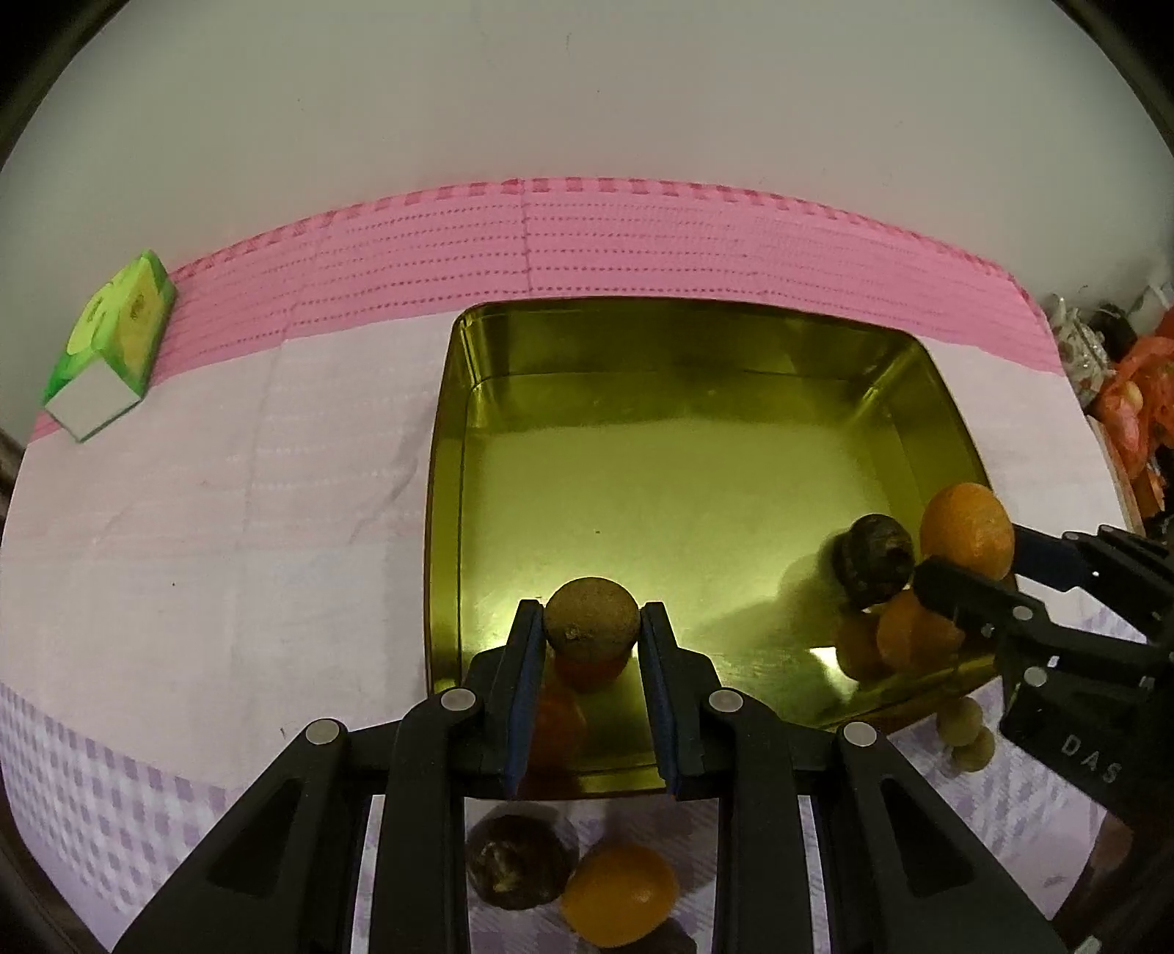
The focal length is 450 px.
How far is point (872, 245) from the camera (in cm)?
30.2
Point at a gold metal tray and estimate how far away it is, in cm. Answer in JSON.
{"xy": [661, 353], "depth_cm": 20.6}
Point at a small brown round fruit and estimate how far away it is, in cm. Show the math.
Position in the image: (591, 617)
Edges: (544, 620), (639, 620)
Apparent size = 639 - 544 = 95 px
Real size ≈ 2.4 cm
Depth = focal length · real size / apparent size = 450 · 2.4 / 95 = 11.4 cm
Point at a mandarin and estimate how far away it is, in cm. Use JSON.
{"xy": [967, 527], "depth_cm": 11.3}
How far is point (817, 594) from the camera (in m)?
0.18
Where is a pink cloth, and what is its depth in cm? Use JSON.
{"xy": [588, 243], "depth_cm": 26.5}
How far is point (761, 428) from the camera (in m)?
0.21
